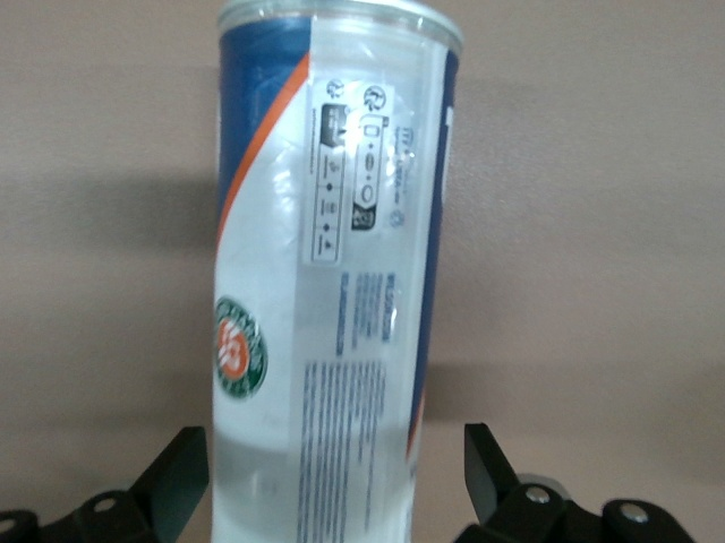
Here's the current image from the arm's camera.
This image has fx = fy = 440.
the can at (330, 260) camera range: 4 in
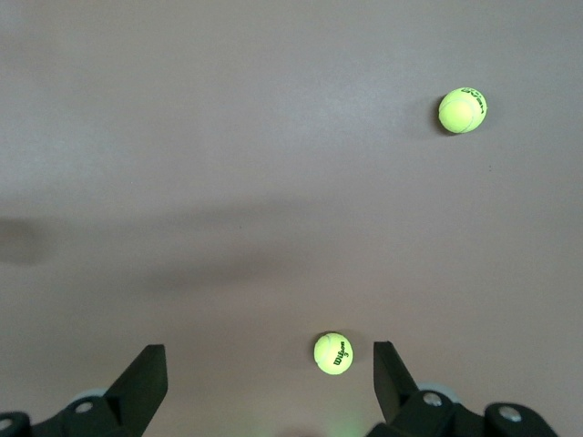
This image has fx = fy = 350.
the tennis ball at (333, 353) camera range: 24 in
